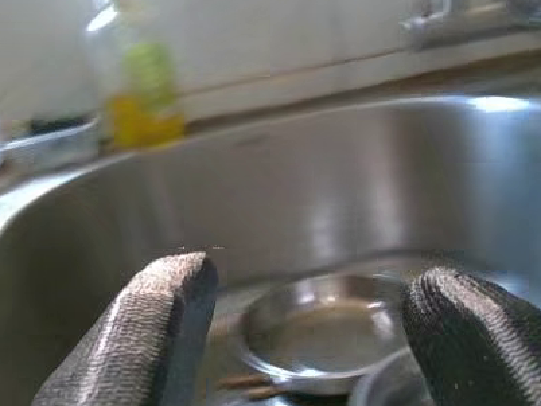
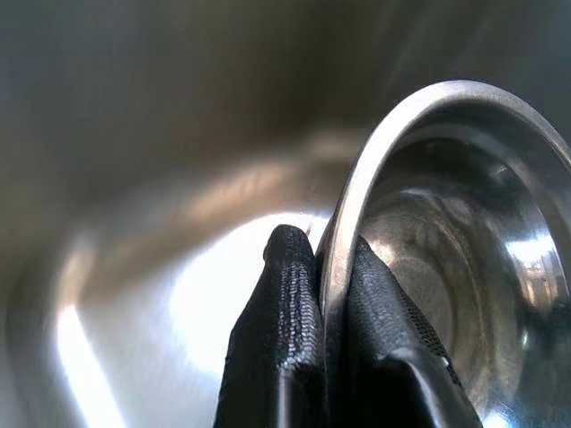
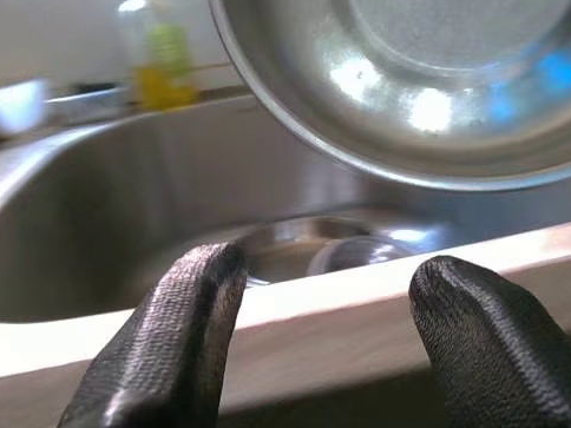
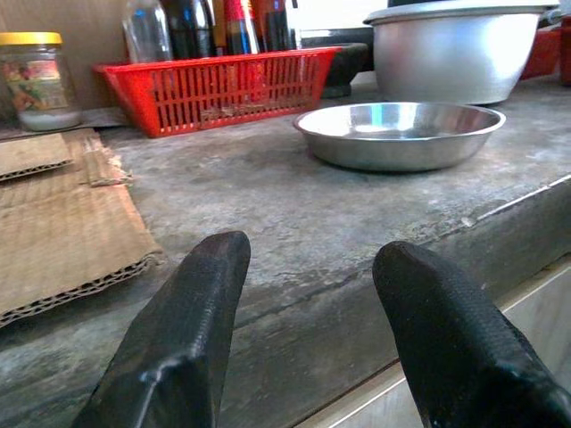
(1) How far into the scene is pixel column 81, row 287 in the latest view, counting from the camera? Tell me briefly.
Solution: Depth: 137 millimetres.
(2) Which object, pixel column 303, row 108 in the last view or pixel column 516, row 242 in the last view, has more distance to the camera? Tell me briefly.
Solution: Pixel column 303, row 108 in the last view is more distant.
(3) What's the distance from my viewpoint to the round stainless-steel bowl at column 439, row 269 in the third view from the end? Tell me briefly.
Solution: Maybe 154 millimetres.
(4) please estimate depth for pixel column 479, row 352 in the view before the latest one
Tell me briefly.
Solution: 73 millimetres or so.
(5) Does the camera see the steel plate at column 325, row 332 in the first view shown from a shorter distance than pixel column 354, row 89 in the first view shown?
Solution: yep
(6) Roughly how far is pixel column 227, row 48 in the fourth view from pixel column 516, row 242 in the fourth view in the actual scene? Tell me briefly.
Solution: Around 413 millimetres.
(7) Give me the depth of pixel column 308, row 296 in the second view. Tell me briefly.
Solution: 66 millimetres from the camera.
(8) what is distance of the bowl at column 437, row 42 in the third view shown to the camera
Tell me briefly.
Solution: 184 millimetres or so.
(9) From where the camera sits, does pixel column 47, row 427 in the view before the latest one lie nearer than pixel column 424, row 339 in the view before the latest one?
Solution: nope
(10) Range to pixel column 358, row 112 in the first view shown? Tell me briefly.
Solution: I'd estimate 554 millimetres.
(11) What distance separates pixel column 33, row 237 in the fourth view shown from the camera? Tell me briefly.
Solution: 196 millimetres from the camera.
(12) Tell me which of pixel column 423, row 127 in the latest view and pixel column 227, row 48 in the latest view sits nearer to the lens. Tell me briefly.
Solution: Closer: pixel column 423, row 127 in the latest view
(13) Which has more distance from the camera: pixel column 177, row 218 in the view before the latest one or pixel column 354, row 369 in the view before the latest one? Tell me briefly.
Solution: Pixel column 177, row 218 in the view before the latest one is further away.
